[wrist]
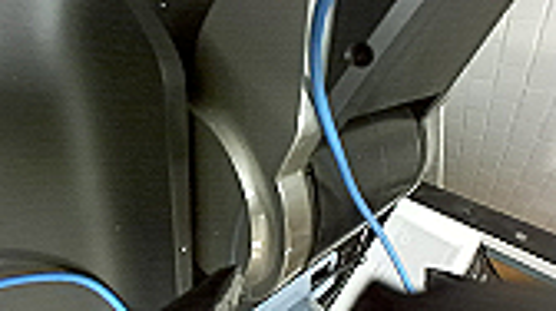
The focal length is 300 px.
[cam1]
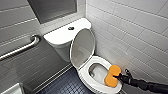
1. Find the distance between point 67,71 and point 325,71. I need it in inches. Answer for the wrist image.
4.6 inches.
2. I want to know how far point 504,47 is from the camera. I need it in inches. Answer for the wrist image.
33.4 inches.
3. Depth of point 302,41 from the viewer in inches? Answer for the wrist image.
4.1 inches.
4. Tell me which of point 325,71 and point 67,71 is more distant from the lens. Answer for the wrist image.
Point 67,71.
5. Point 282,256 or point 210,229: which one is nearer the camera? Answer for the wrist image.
Point 282,256.
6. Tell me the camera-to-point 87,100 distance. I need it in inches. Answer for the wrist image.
5.5 inches.
